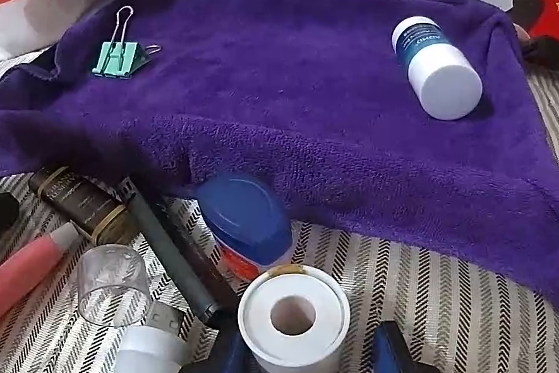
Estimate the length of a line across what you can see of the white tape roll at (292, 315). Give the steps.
Actual span ≈ 2.8 cm
Edge pixels: (253, 353), (346, 298)
Span in pixels = √((346 - 253)² + (353 - 298)²) = 108 px
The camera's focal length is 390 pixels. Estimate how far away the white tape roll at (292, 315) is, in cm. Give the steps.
Distance from the camera = focal length × actual span / span in pixels = 390 × 2.8 / 108 = 10.1 cm
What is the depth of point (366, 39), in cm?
25.9
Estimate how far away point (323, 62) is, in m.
0.237
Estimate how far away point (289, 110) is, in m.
0.200
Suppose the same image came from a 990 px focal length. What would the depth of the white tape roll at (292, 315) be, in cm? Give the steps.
Distance from the camera = focal length × actual span / span in pixels = 990 × 2.8 / 108 = 25.7 cm
